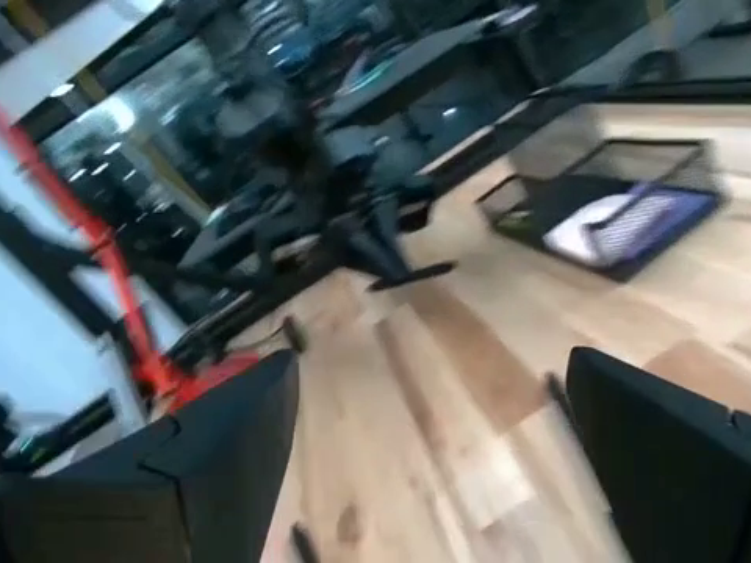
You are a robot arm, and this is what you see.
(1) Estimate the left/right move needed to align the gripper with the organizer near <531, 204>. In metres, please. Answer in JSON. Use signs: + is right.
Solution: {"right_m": 0.115}
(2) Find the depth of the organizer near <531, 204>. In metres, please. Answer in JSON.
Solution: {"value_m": 0.475}
